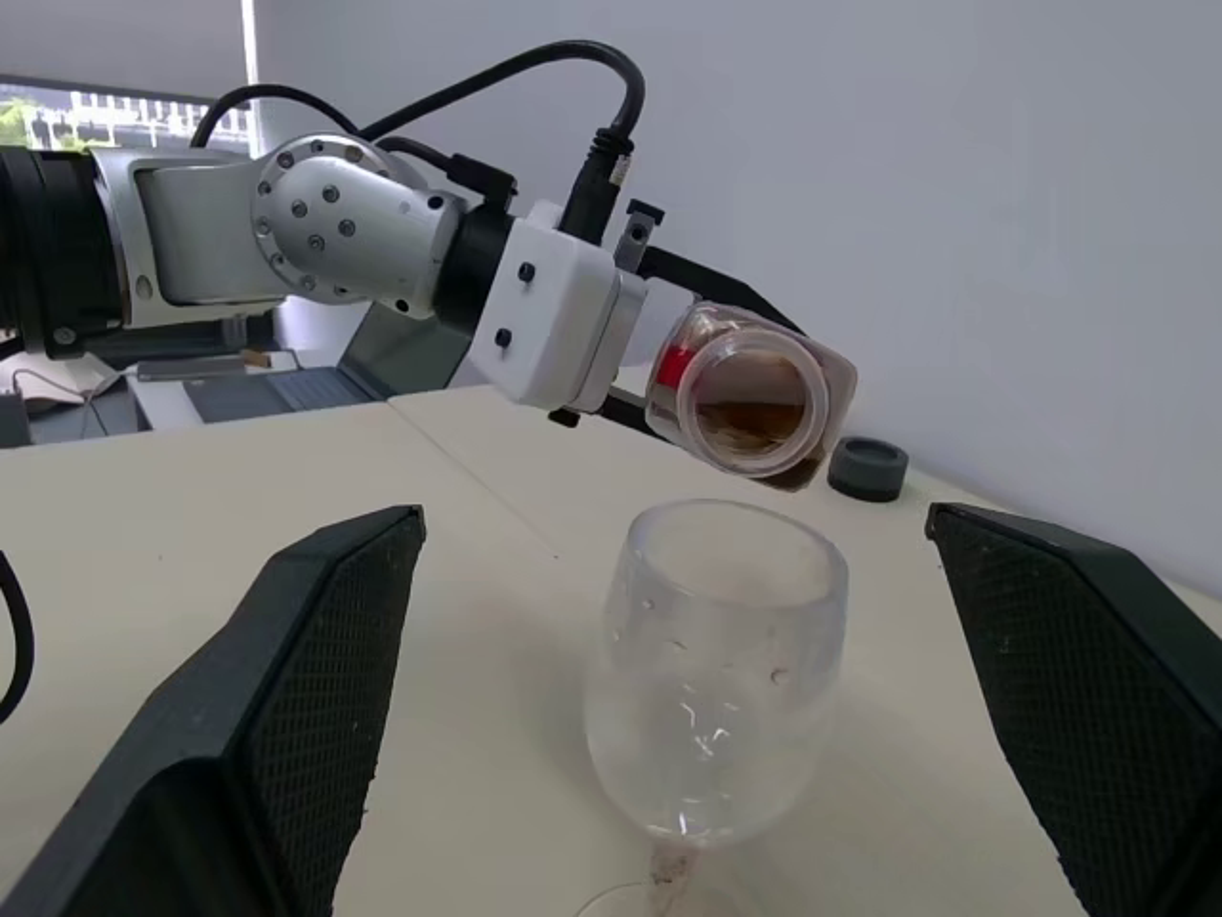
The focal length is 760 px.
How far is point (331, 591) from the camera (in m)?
0.072
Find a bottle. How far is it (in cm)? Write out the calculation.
Location: (745, 392)
Edges: (660, 356), (837, 437)
Span in pixels = sqrt((837 - 660)^2 + (437 - 356)^2) = 195 px
Physical span: about 5.6 cm
Distance from the camera = focal length * physical span / span in pixels = 760 * 5.6 / 195 = 21.8 cm
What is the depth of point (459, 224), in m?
0.261
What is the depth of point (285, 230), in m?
0.256
